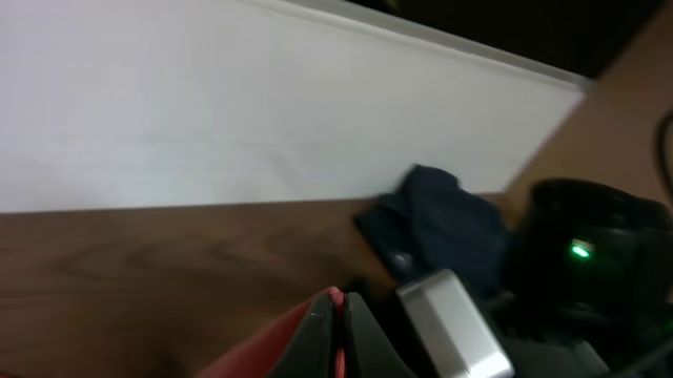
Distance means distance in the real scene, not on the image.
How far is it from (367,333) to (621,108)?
1.001 meters

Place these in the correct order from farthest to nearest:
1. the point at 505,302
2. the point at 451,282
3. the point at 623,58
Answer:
the point at 623,58
the point at 505,302
the point at 451,282

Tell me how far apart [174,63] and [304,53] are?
0.175 metres

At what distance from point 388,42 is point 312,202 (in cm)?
35.4

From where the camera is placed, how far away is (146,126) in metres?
0.475

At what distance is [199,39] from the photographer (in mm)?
424

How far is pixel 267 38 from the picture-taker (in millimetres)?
457

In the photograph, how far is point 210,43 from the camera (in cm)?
43.3

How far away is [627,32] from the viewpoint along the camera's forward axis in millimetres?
777

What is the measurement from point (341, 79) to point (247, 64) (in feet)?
0.497

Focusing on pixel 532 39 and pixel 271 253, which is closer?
pixel 271 253

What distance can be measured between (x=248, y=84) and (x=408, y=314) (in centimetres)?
44.5

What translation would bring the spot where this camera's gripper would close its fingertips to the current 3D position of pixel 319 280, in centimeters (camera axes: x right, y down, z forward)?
(-3.4, 12.4, 49.6)

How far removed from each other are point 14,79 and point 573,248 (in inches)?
21.40

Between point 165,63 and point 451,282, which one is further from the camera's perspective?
point 165,63

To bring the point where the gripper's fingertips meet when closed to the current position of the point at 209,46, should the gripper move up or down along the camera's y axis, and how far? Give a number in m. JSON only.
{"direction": "up", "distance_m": 0.217}

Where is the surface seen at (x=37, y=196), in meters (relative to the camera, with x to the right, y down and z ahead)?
(-0.432, 0.010, 0.482)

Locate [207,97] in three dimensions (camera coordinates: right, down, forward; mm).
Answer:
(-187, -131, 481)

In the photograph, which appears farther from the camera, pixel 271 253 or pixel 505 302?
pixel 271 253

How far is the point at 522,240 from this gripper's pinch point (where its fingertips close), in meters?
0.133

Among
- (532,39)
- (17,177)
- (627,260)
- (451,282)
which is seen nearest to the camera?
(451,282)

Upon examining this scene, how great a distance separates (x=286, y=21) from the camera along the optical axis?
1.482 feet

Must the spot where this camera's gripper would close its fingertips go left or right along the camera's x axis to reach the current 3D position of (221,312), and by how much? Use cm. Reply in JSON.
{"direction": "left", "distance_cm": 16.9}

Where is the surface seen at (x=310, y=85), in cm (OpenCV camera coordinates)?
(-4.5, -16.3, 53.5)

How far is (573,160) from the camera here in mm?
886

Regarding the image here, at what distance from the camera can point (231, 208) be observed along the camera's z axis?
2.098ft

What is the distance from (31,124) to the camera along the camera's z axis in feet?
1.360
